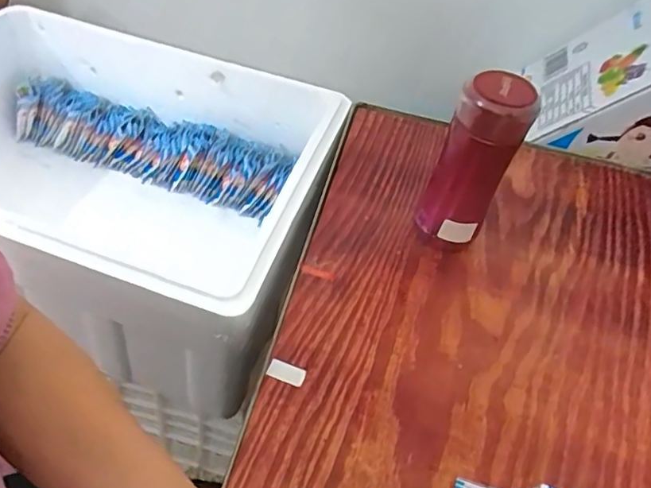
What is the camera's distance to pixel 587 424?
50.2cm

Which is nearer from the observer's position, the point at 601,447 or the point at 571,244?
the point at 601,447

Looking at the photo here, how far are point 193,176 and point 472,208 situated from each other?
0.470m

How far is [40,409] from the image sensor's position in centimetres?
31.4

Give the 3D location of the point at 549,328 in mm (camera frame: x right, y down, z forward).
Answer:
(218, 83, 564)

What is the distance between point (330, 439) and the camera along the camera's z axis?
17.81 inches

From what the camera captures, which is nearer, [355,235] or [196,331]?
[196,331]

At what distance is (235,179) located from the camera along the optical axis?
33.02 inches

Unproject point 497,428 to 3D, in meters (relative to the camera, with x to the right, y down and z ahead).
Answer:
(0.142, 0.154, 0.477)

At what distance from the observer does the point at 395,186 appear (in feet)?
2.216

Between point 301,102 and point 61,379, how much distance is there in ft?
1.801

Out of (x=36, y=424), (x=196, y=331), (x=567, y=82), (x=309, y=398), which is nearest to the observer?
(x=36, y=424)

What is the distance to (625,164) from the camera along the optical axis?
0.789 metres

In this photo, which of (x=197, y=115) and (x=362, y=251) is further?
(x=197, y=115)

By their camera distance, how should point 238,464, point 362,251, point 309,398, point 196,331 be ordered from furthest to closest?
point 362,251, point 196,331, point 309,398, point 238,464

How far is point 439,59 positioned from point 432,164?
0.485 metres

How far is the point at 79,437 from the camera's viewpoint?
312 millimetres

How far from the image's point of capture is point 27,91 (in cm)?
84.9

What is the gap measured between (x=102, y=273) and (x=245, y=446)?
0.696ft

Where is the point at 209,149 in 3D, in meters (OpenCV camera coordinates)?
(-0.180, -0.145, 0.831)

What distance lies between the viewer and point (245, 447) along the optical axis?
1.428ft

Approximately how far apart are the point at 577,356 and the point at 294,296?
273 millimetres

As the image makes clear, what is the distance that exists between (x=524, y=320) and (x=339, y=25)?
30.65 inches
